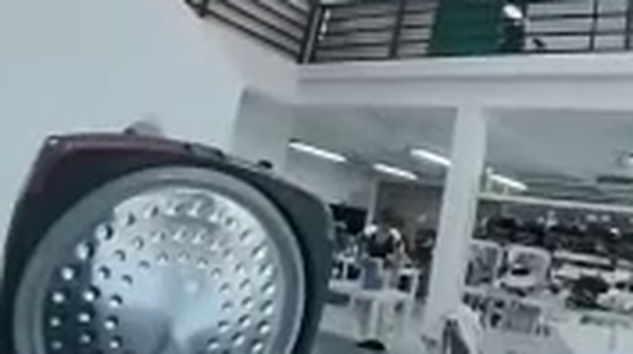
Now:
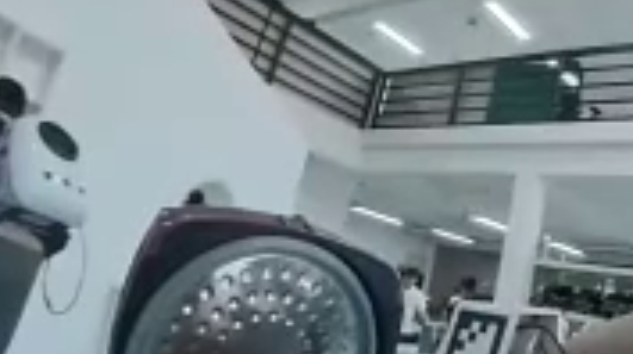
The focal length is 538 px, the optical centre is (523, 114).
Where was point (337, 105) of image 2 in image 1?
[274, 39]
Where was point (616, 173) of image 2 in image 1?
[560, 107]
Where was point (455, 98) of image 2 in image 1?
[396, 30]
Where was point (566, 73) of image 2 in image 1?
[510, 5]
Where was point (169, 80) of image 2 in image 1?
[96, 16]
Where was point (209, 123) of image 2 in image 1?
[142, 65]
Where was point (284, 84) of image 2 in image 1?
[217, 17]
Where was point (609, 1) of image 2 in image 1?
out of view
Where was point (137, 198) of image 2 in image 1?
hidden
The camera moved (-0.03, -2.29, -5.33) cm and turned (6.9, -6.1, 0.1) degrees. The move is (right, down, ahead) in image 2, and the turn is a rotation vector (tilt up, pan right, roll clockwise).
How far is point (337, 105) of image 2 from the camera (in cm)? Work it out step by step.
Match in image 1: (274, 39)
Lens distortion: too large to triangulate
Estimated depth ≈ 629.5 cm
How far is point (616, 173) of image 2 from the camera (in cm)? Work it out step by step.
Match in image 1: (560, 107)
Lens distortion: small
Corrected for the turn = (560, 107) rotated by (-6.9, 6.1, -0.1) degrees = (619, 172)
Shift in x = 619 − 616 = 3 px, too small to triangulate
Estimated depth ≈ 450.2 cm
